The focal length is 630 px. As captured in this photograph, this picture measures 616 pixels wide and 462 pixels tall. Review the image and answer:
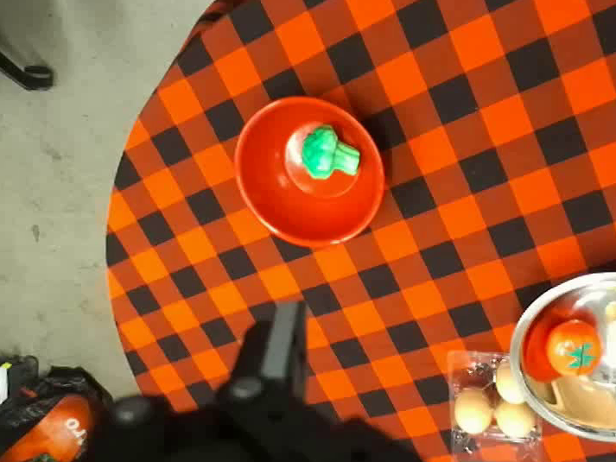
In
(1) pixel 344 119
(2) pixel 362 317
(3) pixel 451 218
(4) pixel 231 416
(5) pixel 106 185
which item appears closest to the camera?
(4) pixel 231 416

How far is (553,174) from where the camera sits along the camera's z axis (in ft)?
2.063

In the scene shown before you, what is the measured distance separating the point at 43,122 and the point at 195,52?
3.988 ft

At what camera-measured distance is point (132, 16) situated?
1559 millimetres

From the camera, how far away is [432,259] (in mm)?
710

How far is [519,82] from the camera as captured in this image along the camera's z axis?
60.7 centimetres

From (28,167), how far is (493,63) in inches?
61.80

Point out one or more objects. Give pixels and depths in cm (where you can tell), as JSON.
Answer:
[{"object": "stainless-steel bowl", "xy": [587, 412], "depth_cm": 65.5}, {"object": "table", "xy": [460, 158], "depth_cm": 65.6}, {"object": "clear plastic egg carton", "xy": [472, 368]}, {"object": "red tomato", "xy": [574, 348], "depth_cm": 62.7}]

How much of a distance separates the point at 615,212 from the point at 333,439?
2.014ft

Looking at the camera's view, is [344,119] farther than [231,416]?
Yes

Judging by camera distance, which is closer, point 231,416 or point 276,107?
point 231,416

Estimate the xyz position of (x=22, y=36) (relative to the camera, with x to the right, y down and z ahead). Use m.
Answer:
(-0.715, -0.488, 1.684)

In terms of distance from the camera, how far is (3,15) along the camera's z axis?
167.7 cm

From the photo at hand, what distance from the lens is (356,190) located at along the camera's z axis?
2.275 feet

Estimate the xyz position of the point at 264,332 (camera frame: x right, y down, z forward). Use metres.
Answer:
(-0.009, 0.023, 0.142)

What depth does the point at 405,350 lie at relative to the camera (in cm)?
77.1

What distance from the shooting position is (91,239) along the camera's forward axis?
1.883 meters

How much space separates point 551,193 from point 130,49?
1.243 m
